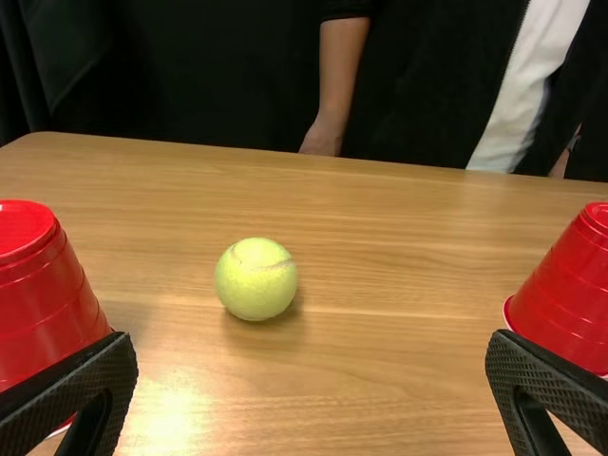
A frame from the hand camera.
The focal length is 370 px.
Could you check if the spot at <299, 344> is closer to the camera than 45 cm?
Answer: Yes.
Distance of the spot at <292, 211> from camera < 20 cm?
Answer: No.
What distance is the spot at <24, 172> from the camera at? Use cm. Round it.
Answer: Roughly 46 cm.
Is it the spot at <538, 306> or the spot at <485, 249> that's closer to the camera?
Answer: The spot at <538, 306>.
Has the spot at <416, 264> got more than 64 cm of space between it and the camera?
Answer: No.
What's the distance to the spot at <76, 292> from the camera position? Use cm. Round it.
Answer: Roughly 21 cm.
